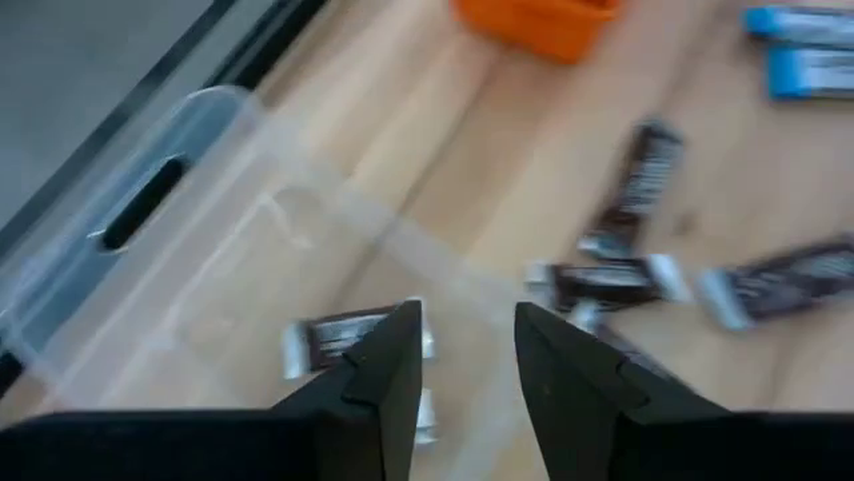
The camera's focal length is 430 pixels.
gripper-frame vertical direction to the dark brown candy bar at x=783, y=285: Down.
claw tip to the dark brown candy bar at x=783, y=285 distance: 19.7 centimetres.
